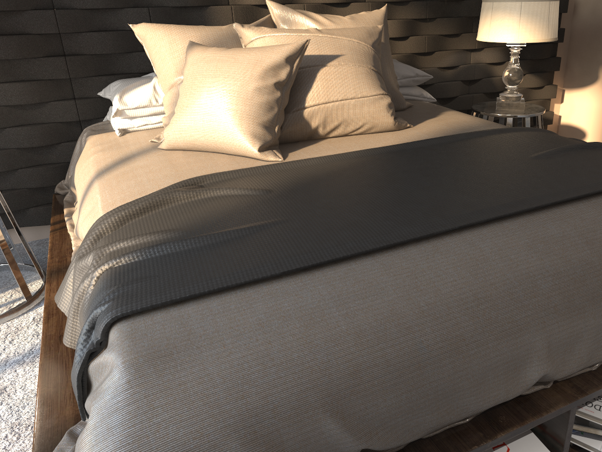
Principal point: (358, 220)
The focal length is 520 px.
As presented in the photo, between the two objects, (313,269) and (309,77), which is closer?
(313,269)

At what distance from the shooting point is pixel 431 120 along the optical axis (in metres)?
2.27

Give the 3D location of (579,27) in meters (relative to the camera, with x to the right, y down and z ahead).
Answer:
(1.63, -1.41, 3.79)

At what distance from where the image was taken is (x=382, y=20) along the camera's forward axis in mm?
2466

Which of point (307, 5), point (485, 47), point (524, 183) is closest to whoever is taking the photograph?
point (524, 183)

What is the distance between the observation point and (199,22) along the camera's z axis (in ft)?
8.61

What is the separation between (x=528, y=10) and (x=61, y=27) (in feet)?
7.66

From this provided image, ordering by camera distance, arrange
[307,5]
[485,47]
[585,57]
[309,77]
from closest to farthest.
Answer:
[309,77] → [307,5] → [485,47] → [585,57]

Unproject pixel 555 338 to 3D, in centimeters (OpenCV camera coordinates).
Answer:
(44, 26, 115)

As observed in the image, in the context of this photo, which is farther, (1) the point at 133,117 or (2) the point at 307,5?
(2) the point at 307,5

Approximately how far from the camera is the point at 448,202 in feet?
4.48

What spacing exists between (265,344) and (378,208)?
512 mm

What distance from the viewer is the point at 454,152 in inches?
69.1

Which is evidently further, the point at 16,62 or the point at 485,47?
the point at 485,47

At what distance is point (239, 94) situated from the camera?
1.75 m

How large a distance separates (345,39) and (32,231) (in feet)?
6.21

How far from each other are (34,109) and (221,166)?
133cm

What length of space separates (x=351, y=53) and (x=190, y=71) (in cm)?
61

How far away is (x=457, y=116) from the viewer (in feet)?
7.81

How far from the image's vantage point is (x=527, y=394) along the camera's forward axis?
1.22 metres

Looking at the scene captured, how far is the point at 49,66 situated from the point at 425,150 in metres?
1.82

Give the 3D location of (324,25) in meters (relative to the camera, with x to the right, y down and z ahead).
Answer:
(-0.15, -0.87, 2.30)

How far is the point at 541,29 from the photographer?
9.36 ft
